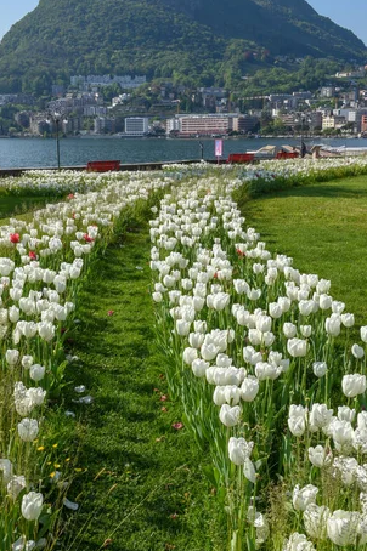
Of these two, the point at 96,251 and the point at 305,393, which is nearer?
the point at 305,393

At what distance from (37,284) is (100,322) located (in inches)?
30.6

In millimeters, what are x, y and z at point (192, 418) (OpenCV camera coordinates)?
(54, 860, 3821)

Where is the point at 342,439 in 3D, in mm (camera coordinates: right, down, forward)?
(612, 636, 2470)

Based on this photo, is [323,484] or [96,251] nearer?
[323,484]

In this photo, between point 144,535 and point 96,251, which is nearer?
point 144,535

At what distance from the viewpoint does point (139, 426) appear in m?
4.23

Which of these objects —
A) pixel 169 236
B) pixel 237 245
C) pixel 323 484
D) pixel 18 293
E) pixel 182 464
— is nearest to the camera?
pixel 323 484

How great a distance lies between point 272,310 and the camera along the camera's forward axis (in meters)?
4.29

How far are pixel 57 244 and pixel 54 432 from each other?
10.5 ft

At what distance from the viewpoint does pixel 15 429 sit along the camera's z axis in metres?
3.25

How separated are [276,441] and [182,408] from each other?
801mm

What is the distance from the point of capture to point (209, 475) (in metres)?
3.46

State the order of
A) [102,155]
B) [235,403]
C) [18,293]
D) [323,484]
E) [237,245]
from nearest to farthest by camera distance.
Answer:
[323,484] → [235,403] → [18,293] → [237,245] → [102,155]

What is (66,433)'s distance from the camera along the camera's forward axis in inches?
156

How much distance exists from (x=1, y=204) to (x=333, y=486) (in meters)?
15.0

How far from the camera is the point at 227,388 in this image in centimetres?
294

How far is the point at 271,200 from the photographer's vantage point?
15064 millimetres

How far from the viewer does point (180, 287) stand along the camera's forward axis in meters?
6.06

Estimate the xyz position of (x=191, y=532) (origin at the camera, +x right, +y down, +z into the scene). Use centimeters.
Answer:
(4, 130, 320)

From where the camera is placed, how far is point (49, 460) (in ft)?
11.6

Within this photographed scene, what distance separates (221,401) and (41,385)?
61.4 inches

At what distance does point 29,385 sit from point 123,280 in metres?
3.90
